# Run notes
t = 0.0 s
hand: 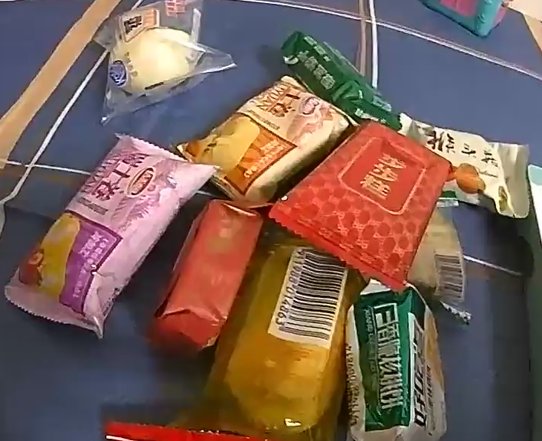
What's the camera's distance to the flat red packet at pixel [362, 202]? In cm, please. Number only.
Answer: 19.9
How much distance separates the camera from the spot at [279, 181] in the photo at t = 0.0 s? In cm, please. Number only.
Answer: 23.4
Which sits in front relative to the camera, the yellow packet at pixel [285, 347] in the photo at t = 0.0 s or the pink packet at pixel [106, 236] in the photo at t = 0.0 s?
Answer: yellow packet
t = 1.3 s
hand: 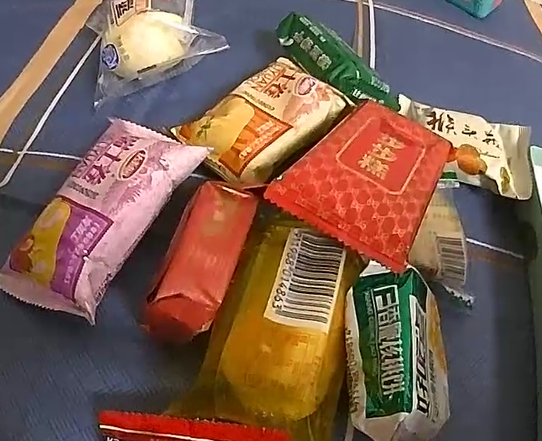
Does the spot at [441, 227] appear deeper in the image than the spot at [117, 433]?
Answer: yep
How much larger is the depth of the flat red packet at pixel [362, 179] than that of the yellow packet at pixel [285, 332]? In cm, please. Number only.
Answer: 3.2
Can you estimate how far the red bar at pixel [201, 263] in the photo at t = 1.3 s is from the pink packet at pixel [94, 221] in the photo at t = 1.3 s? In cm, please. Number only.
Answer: 5.2
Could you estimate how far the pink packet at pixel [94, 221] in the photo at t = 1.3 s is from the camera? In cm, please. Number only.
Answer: 18.7
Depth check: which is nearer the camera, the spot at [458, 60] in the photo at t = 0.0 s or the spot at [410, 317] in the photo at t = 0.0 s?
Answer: spot at [410, 317] in the photo at t = 0.0 s
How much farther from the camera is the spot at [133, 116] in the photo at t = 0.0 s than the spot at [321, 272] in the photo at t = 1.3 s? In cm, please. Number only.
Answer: 10.9
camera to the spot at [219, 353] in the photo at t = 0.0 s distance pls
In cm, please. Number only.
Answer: 16.6
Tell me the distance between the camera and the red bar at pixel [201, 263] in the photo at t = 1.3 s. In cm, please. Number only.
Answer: 17.4
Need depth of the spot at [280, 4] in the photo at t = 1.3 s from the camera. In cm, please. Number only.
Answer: 35.8
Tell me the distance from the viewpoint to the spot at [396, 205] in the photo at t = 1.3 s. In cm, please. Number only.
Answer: 18.8
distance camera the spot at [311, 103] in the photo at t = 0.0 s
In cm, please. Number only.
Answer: 25.7
